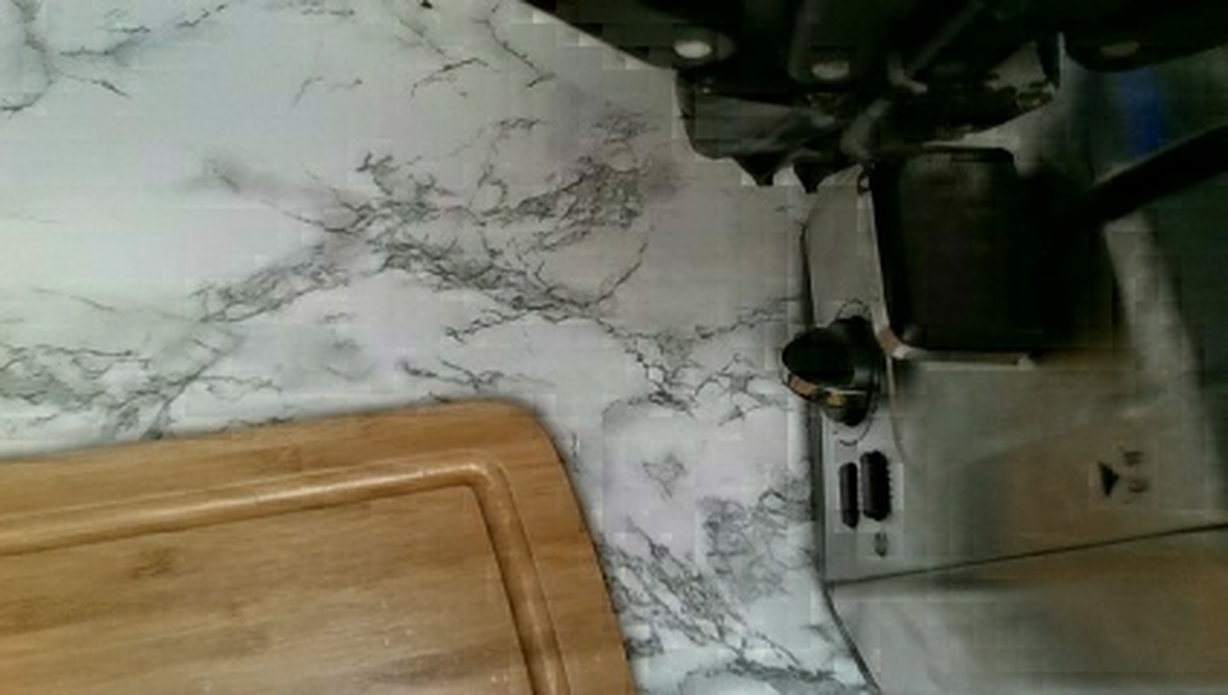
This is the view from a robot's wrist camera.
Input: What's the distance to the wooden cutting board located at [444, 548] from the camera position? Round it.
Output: Roughly 24 centimeters.
